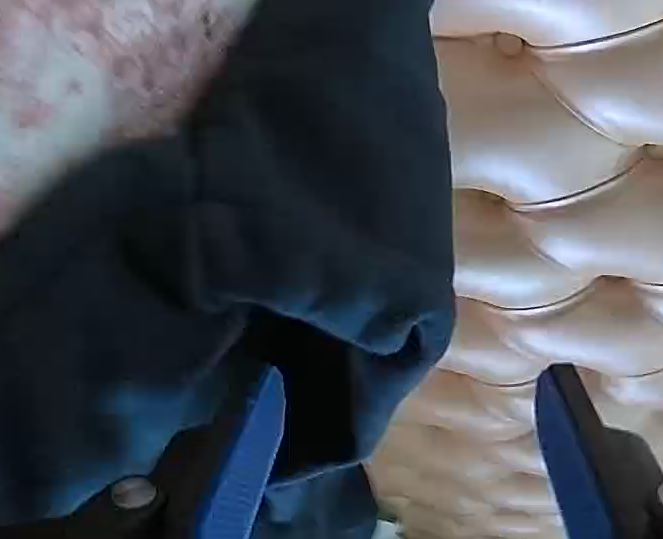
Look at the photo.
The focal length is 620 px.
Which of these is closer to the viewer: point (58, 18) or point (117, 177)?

Point (58, 18)

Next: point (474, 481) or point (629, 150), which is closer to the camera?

Point (629, 150)

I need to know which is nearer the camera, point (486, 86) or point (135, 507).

Point (135, 507)

